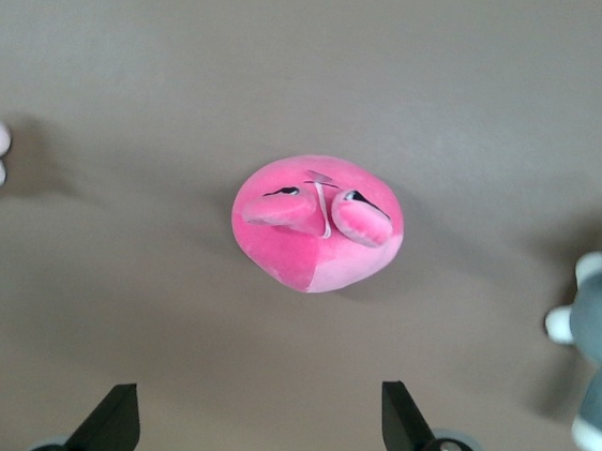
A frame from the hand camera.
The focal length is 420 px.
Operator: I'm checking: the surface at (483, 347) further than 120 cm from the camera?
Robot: No.
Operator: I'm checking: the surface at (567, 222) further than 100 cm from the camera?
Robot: No.
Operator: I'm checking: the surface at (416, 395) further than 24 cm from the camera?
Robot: Yes.
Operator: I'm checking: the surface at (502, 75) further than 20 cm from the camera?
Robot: Yes.
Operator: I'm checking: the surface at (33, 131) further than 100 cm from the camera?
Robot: No.
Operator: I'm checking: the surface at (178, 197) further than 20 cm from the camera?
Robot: Yes.
